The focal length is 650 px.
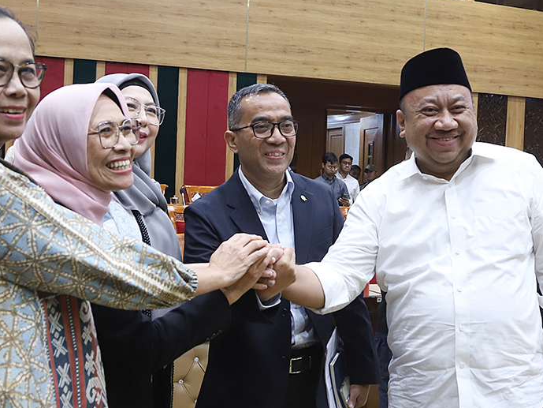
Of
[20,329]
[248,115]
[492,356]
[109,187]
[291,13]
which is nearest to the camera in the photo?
[20,329]

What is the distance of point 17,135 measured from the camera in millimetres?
1170

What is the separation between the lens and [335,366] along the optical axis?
73.5 inches

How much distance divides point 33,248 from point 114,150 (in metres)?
0.38

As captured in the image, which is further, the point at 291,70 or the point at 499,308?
the point at 291,70

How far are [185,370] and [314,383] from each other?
166cm

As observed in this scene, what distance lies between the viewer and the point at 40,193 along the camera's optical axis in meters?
1.02

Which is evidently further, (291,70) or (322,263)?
(291,70)

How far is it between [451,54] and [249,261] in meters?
0.80

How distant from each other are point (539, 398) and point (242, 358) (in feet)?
2.54

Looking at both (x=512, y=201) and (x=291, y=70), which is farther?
(x=291, y=70)

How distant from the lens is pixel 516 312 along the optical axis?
1.68 metres

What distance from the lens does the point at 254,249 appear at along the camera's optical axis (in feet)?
4.86

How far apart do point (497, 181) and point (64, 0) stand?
7.95 m

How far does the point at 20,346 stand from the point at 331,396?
1033 mm

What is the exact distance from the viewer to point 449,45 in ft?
33.7

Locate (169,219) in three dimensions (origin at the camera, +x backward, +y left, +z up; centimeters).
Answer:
(-169, 27, -4)

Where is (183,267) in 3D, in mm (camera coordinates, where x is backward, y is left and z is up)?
(-1178, 161, -115)

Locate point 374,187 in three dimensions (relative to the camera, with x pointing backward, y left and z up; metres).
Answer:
(-1.90, -0.30, 0.05)

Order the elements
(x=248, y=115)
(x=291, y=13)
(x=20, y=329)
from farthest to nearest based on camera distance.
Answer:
1. (x=291, y=13)
2. (x=248, y=115)
3. (x=20, y=329)

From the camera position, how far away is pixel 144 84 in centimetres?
195

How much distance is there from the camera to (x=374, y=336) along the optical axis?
7.30 ft

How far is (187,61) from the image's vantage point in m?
9.12
